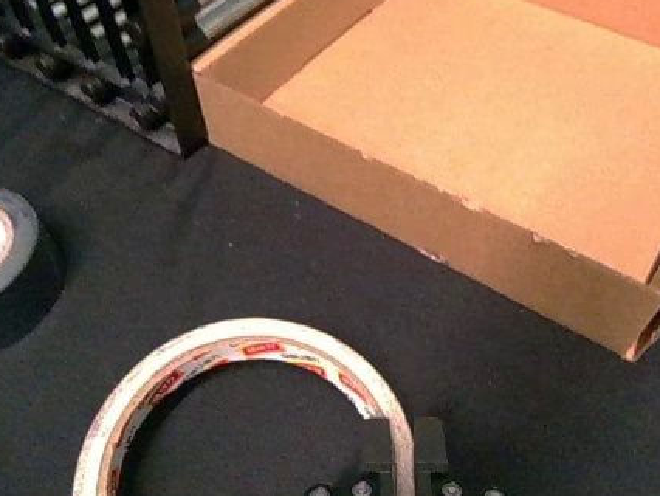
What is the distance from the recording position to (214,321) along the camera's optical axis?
0.222 metres

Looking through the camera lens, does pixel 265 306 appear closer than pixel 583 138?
Yes

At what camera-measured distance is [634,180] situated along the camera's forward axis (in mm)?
255

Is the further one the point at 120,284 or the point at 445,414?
the point at 120,284

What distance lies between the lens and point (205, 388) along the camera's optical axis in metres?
0.206

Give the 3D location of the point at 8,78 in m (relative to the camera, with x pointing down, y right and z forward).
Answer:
(-0.084, -0.159, 0.315)

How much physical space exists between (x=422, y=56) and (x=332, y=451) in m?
0.211

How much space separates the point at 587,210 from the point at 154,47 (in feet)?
0.595

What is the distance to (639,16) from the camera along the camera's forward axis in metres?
0.313

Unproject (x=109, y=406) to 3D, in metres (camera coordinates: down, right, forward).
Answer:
(0.046, -0.064, 0.183)

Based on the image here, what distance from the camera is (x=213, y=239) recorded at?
0.804ft

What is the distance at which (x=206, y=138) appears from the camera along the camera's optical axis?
276 mm

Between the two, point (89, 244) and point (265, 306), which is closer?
point (265, 306)

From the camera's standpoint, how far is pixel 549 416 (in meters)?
0.193

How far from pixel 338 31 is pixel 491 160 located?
0.379 feet

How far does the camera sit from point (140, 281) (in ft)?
0.768

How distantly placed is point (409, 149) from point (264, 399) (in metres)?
0.130

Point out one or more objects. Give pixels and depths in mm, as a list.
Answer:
- brown box (423, 217): 220 mm
